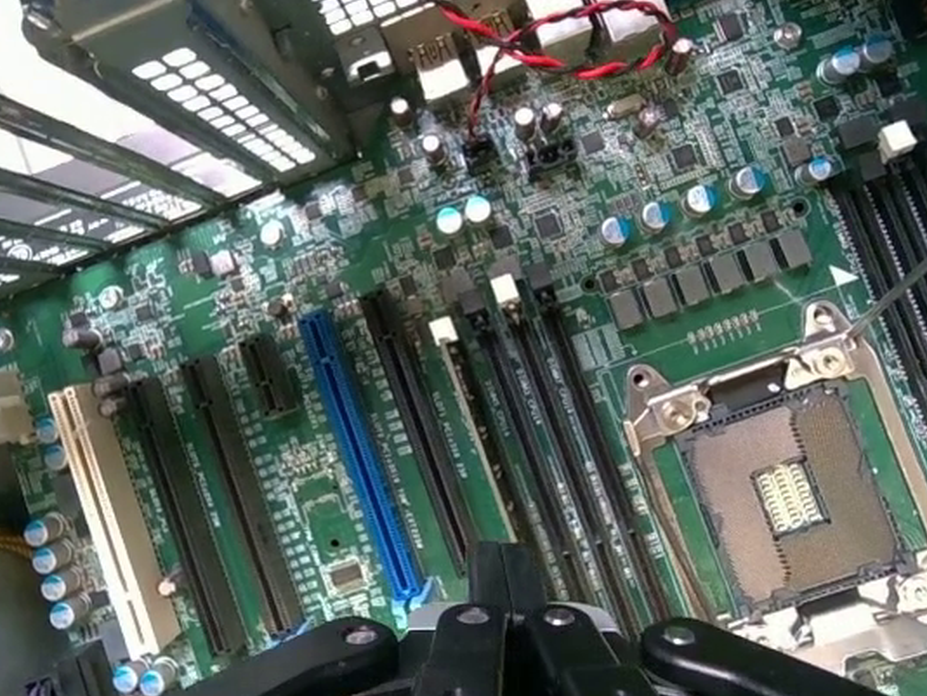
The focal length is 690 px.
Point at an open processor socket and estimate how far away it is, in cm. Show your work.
Pixel: (782, 495)
Opposite edges: (743, 366), (852, 657)
Span in the image = sqrt((852 - 743)^2 + (657 - 366)^2) = 311 px
Physical span ≈ 8.6 cm
Distance = focal length * physical span / span in the image = 690 * 8.6 / 311 = 19.1 cm
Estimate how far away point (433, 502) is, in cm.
20.3
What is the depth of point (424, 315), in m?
0.21
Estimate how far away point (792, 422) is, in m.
0.20
